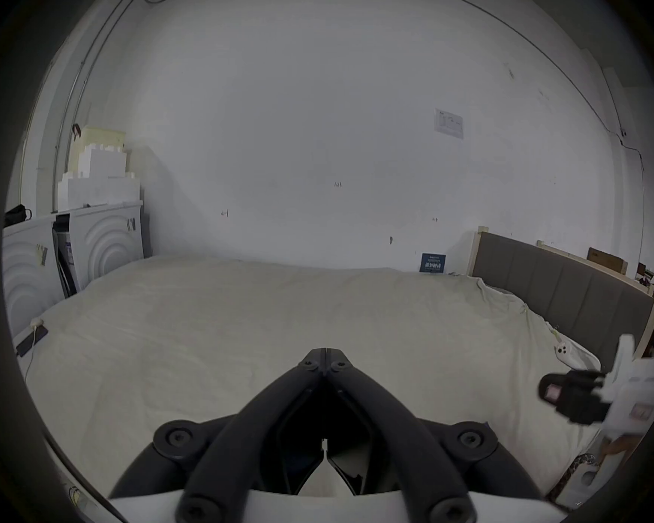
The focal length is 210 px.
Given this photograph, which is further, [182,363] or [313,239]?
[313,239]

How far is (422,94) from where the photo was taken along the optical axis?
37.30 inches

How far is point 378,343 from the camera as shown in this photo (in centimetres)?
53.5

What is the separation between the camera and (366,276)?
105.3 centimetres

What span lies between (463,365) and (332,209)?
3.135ft

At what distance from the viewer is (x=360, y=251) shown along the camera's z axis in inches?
47.52

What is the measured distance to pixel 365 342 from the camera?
0.537 meters

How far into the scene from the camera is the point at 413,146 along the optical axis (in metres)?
1.047

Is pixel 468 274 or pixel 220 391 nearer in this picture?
pixel 220 391

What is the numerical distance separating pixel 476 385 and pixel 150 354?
2.545 feet

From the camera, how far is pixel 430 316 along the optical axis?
0.677m

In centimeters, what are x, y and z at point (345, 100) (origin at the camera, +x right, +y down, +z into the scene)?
(10.3, -90.6, 96.9)

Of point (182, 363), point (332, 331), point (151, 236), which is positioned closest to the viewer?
point (182, 363)

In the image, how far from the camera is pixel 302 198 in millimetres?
1122

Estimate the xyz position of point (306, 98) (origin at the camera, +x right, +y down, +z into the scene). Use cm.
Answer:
(-11.2, -91.3, 96.2)

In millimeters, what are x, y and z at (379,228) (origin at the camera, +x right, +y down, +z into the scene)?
(298, -185, 1177)

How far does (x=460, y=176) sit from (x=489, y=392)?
1.215 metres

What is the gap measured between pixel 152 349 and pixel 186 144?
1216mm

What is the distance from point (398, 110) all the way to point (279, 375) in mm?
1363

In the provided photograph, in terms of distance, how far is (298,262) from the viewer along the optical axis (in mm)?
1215

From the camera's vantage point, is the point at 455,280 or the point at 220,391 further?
the point at 455,280

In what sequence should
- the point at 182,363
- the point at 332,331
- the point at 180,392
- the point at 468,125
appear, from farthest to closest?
1. the point at 468,125
2. the point at 332,331
3. the point at 182,363
4. the point at 180,392

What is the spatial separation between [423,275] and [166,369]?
1.189 metres
